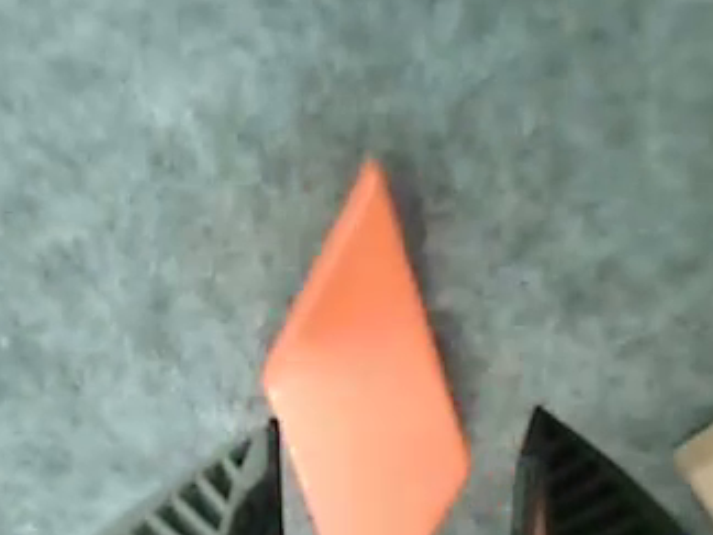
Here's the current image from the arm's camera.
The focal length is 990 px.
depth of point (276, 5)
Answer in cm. 13.8 cm.
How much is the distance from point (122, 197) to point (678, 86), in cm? 8.0 cm or so.
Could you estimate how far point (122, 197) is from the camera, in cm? Roughly 14.4 cm.
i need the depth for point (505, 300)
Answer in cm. Depth: 14.6 cm.
